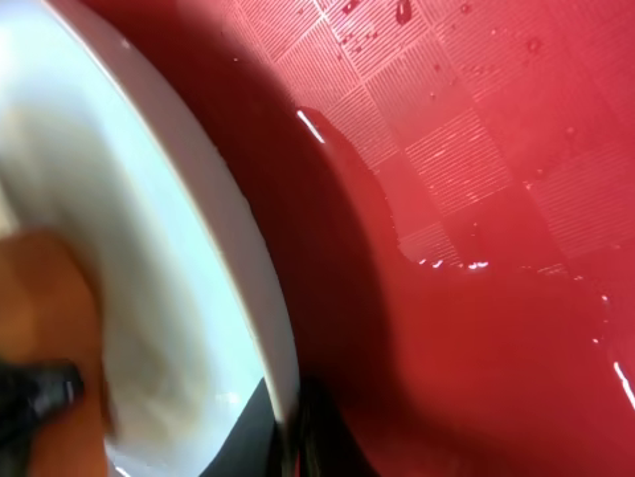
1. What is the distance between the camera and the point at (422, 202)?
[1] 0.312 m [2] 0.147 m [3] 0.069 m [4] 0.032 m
3
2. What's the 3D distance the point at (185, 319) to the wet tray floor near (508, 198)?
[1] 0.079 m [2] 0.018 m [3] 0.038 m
1
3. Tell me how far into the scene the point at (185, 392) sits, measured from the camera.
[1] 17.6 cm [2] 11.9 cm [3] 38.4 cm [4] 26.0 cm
2
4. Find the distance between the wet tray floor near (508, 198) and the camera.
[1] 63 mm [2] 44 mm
1
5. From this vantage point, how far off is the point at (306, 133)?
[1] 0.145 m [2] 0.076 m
2
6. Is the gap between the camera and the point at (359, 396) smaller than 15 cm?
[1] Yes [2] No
1
